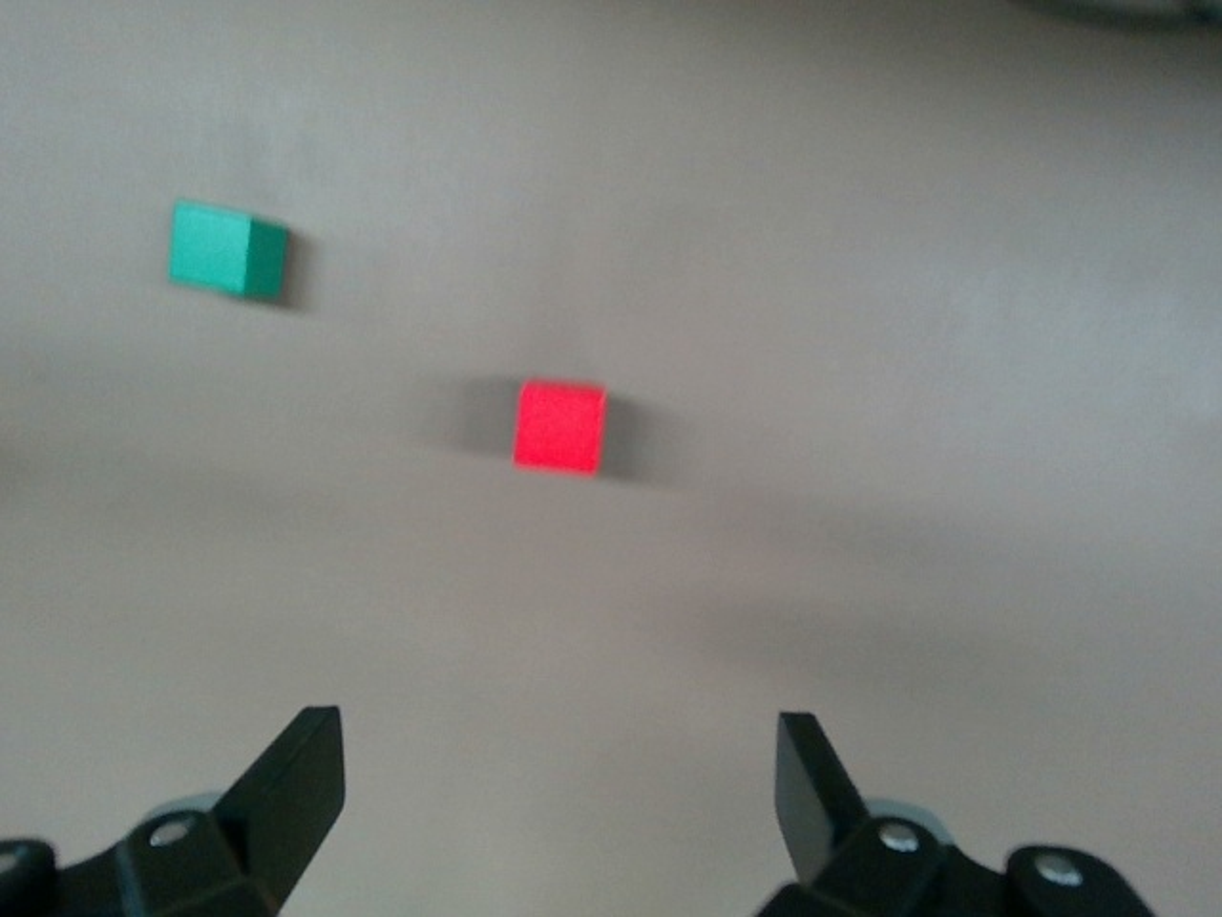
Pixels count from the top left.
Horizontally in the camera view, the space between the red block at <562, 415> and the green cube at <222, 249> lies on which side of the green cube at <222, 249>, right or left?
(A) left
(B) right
B
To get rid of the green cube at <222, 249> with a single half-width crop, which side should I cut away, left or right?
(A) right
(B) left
B
